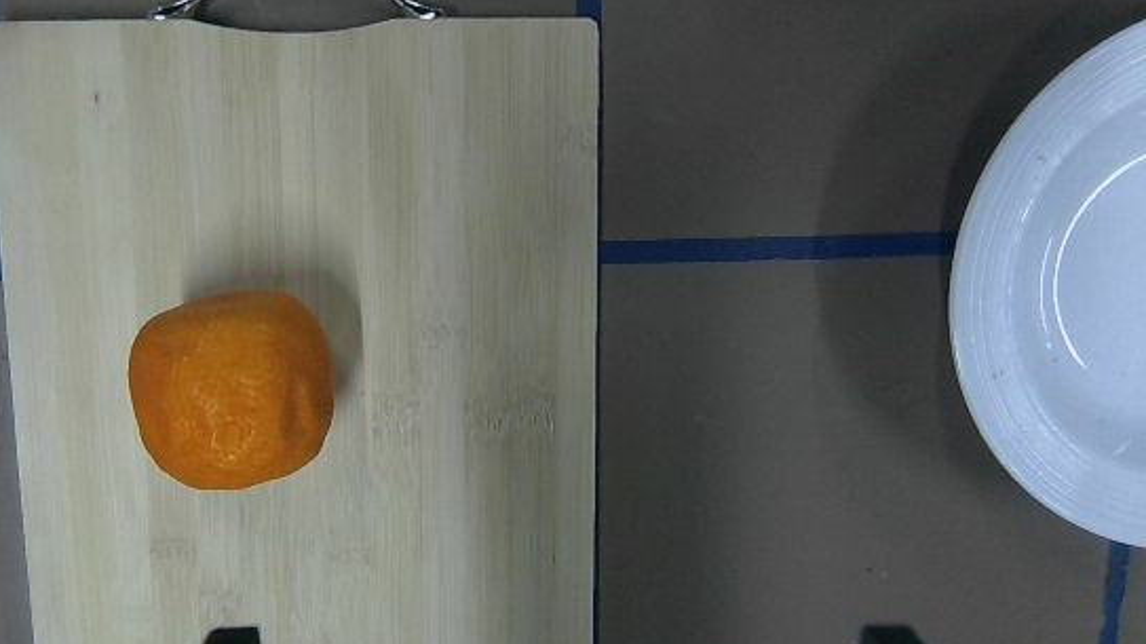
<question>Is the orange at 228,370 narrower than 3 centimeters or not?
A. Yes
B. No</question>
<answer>B. No</answer>
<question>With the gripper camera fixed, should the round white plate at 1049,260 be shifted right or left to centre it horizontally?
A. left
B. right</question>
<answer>A. left</answer>
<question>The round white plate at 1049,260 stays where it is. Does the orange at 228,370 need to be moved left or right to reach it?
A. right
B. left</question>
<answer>A. right</answer>
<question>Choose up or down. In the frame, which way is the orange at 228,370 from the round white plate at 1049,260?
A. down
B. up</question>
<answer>A. down</answer>
